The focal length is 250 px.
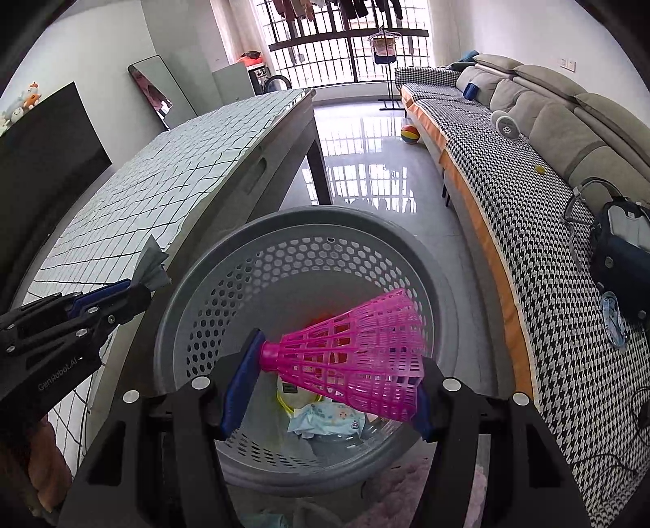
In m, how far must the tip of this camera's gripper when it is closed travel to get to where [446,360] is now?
0.075

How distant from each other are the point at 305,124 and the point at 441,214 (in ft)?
3.066

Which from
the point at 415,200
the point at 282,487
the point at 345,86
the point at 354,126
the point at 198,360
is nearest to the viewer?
the point at 282,487

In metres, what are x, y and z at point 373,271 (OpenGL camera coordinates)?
(0.052, 0.006, -0.272)

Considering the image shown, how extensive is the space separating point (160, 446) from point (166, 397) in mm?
19

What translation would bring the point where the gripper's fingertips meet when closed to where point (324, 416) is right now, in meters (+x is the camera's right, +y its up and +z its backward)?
(-0.003, -0.158, -0.182)

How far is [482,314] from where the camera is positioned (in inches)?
33.69

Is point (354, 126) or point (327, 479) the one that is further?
point (354, 126)

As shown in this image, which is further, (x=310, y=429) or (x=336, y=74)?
(x=336, y=74)

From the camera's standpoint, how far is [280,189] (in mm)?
534

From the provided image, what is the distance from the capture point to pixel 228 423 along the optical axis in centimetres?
6.3

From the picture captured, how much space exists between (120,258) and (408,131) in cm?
217.3

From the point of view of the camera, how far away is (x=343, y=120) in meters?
2.463

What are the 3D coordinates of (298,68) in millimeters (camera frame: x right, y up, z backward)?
(-414, 3122, -2751)

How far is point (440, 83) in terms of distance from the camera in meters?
1.733

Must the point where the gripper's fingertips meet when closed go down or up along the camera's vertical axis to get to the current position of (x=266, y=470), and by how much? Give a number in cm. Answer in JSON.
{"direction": "down", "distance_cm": 9.2}

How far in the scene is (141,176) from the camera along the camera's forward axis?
0.467 m

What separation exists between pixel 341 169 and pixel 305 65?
2579 mm

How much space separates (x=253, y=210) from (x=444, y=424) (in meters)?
0.420

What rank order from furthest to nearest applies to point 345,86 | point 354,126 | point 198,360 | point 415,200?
1. point 345,86
2. point 354,126
3. point 415,200
4. point 198,360

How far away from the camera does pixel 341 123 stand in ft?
7.866

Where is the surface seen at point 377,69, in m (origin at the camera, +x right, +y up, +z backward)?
(0.742, 3.010, -2.636)

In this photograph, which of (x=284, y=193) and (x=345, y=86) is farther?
(x=345, y=86)

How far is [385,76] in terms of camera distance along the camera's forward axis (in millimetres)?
2696

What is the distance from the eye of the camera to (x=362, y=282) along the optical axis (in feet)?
0.975

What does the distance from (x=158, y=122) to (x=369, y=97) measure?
2.802 metres

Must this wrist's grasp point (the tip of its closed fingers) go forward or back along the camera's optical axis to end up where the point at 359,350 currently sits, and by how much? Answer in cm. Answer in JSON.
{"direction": "back", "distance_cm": 4.1}
